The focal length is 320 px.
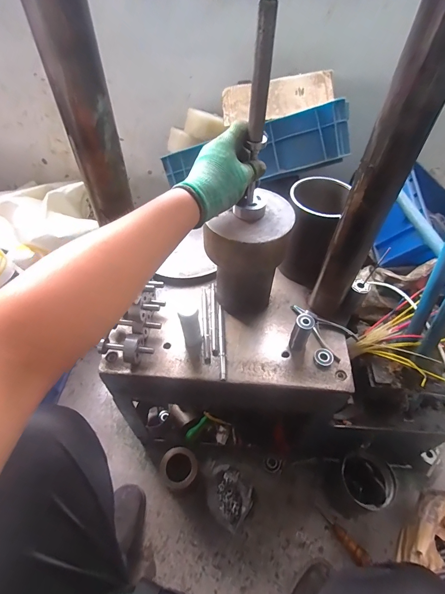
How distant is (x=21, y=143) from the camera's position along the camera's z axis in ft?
3.32

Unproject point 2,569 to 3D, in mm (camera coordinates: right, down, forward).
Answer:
(-266, 329, 384)

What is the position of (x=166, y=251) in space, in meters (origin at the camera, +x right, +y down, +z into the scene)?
(-0.068, -0.056, 0.389)

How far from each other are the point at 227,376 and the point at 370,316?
418 mm

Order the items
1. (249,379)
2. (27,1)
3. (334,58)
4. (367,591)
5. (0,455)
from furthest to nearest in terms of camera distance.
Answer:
1. (334,58)
2. (249,379)
3. (367,591)
4. (27,1)
5. (0,455)

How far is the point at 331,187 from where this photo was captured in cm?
63.1

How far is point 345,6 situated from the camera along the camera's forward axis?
72.2 cm

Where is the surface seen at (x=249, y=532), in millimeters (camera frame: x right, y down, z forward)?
(65, 571, 770)

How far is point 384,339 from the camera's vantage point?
670 mm

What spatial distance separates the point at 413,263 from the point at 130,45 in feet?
2.86

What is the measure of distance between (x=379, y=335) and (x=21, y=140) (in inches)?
46.25

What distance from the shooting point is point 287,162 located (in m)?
0.72

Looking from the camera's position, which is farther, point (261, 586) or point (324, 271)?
point (261, 586)

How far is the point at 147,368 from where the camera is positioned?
0.57 m

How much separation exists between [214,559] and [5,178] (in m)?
1.31

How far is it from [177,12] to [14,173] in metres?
0.75

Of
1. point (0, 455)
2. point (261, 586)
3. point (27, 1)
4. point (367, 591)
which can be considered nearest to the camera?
point (0, 455)

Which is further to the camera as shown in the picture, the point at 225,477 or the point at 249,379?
the point at 225,477

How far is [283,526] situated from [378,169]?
0.82 meters

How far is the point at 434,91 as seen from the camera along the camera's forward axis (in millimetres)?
342

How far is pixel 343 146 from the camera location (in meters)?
0.69

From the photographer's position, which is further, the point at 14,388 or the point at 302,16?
the point at 302,16

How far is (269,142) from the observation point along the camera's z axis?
0.70 m
